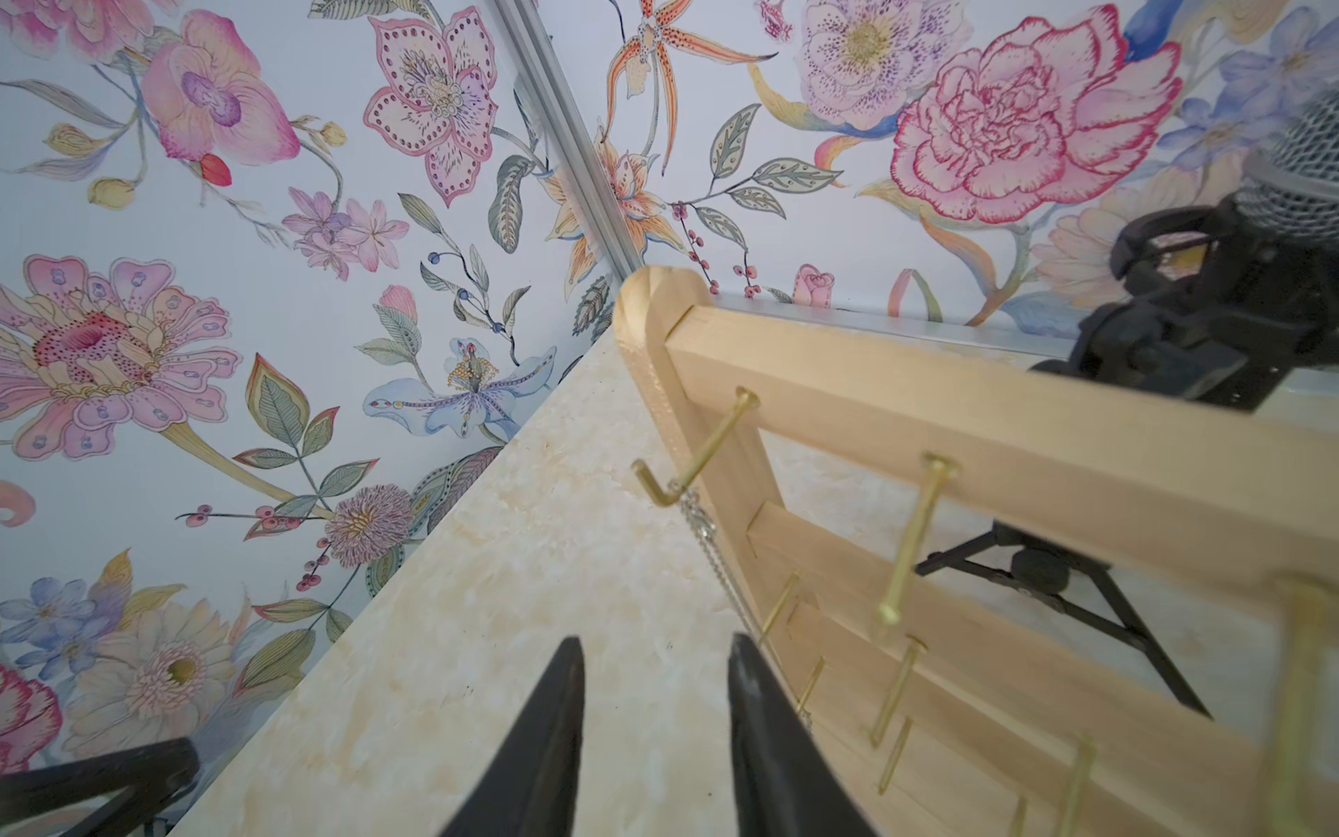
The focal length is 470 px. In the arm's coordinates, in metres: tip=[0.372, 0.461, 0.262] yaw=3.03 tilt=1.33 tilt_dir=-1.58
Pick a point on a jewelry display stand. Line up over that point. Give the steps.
Jewelry display stand: pixel (869, 392)
Spot straight below the gripper: below the picture
Offset right in the picture ≈ 0.051 m
Offset up in the picture ≈ 0.027 m
Picture right, in the arm's axes = (cos(yaw), sin(yaw)) = (cos(3.03), sin(3.03)) = (-0.994, 0.111)
Picture up, in the arm's axes = (-sin(yaw), cos(yaw)) = (-0.111, -0.994)
Move = offset right · picture right + offset up · picture up = 0.051 · (-0.994, 0.111) + 0.027 · (-0.111, -0.994) = (-0.054, -0.021) m
Target = tip + move = (0.372, 0.461) + (-0.054, -0.021) = (0.318, 0.440) m
Distance to move = √((-0.054)² + (-0.021)²) = 0.058 m
Lined up to begin with (within 0.02 m)? 0.058 ≥ 0.02, so no
